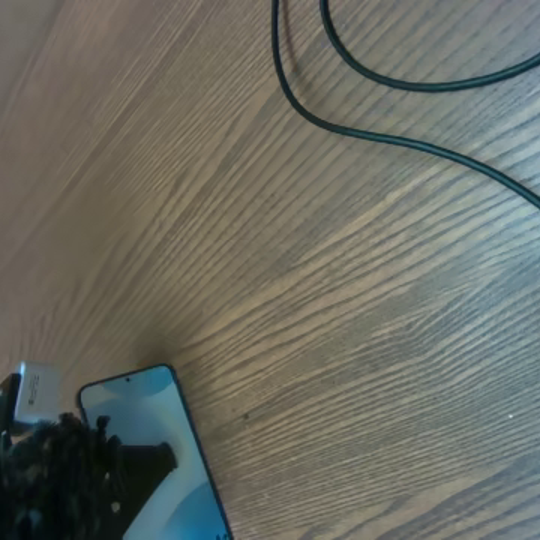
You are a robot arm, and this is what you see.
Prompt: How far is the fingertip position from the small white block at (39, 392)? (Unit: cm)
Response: Roughly 30.3 centimetres.

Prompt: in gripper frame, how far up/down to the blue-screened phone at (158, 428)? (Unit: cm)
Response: 19.7 centimetres down.

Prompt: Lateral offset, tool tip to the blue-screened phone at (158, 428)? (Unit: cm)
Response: 14.2 centimetres to the left.

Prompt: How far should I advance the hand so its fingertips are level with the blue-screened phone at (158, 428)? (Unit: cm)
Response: Roughly 21.6 centimetres.

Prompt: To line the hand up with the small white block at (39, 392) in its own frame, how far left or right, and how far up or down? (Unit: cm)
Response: 20.0 centimetres to the left / 13.6 centimetres down.

